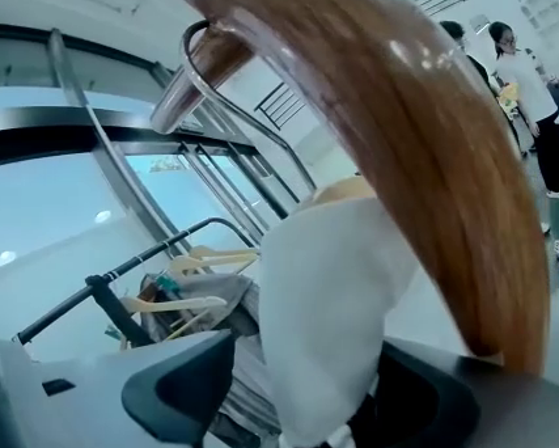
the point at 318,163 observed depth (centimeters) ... 456.5
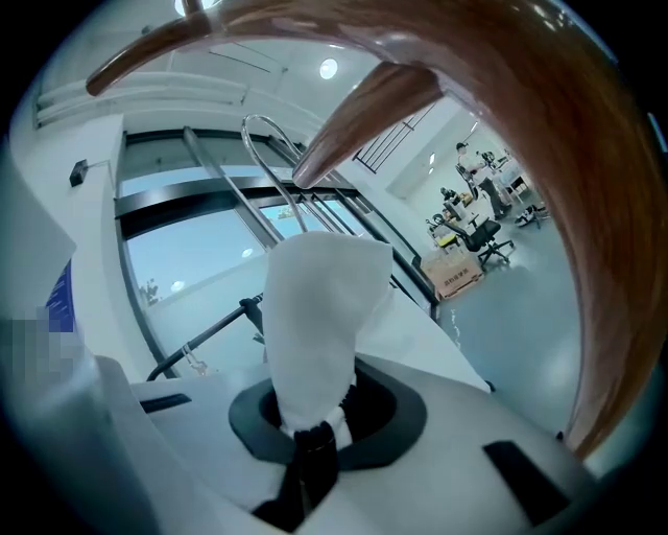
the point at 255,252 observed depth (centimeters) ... 106.5
